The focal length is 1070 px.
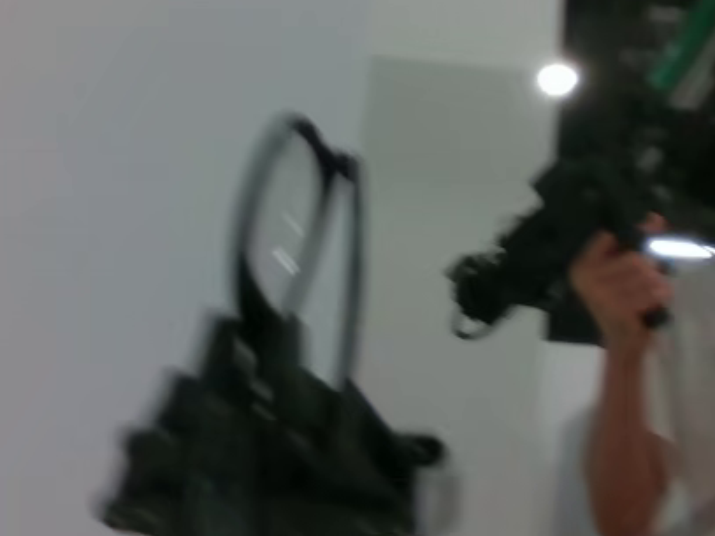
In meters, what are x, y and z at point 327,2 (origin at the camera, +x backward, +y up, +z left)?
(-0.989, 0.247, 0.028)

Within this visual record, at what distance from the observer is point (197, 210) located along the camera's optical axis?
0.873 meters

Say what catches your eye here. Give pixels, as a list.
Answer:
- glasses (294, 234)

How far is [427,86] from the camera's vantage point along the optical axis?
2.139m

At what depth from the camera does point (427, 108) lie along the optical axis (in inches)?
83.46

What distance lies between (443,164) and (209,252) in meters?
1.261

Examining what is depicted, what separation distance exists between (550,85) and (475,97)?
169mm

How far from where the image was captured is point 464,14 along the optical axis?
222.3cm

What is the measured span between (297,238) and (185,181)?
103mm

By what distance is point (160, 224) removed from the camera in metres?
0.862

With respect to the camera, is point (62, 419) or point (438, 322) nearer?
point (62, 419)

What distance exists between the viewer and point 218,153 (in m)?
0.899

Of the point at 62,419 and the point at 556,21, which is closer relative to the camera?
the point at 62,419

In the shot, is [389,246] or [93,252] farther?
[389,246]

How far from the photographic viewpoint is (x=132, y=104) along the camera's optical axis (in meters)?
0.904

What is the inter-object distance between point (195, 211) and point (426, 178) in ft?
3.987

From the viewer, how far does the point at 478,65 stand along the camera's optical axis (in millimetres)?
2180

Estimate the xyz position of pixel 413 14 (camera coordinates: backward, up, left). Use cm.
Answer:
(-219.8, 52.5, -11.6)
